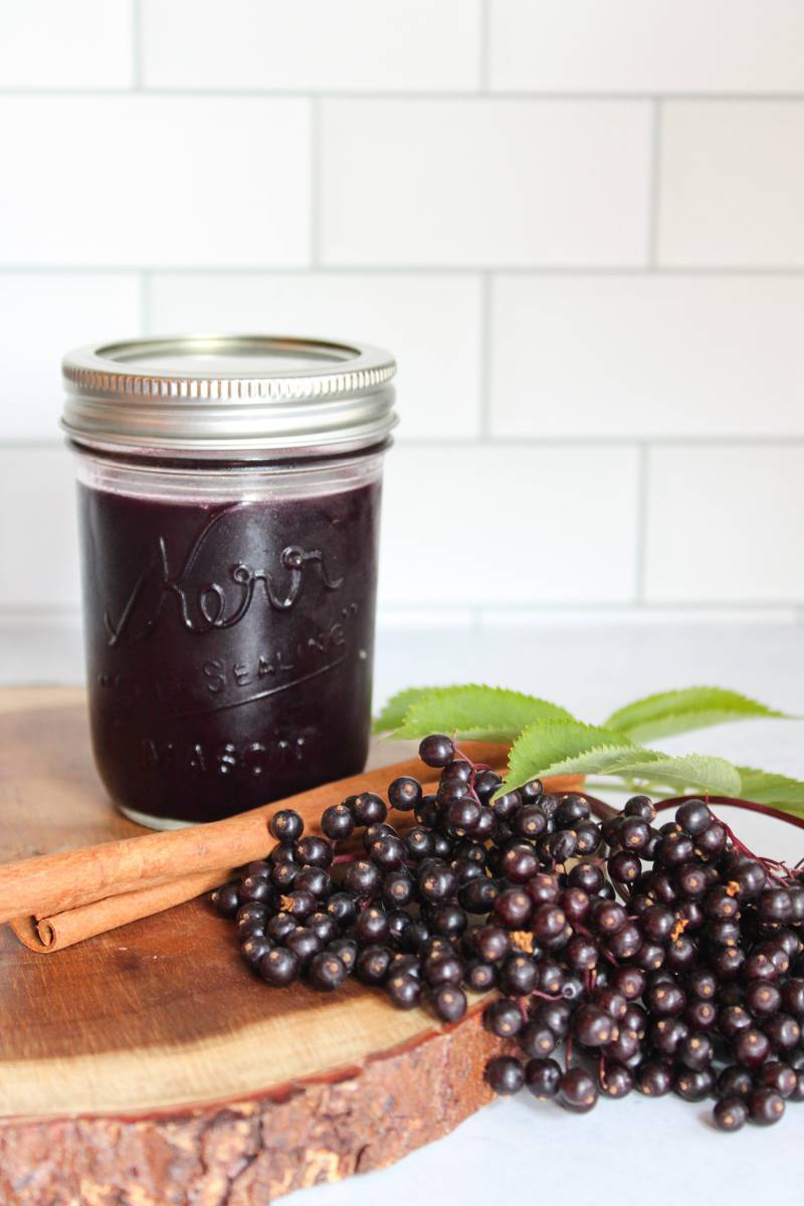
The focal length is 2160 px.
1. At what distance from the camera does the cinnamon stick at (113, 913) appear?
45.1 centimeters
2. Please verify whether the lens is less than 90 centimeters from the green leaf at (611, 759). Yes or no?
yes
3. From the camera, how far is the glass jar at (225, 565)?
46.7 centimeters
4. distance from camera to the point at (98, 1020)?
41.6 centimeters
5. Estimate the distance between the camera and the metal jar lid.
45.6 centimeters
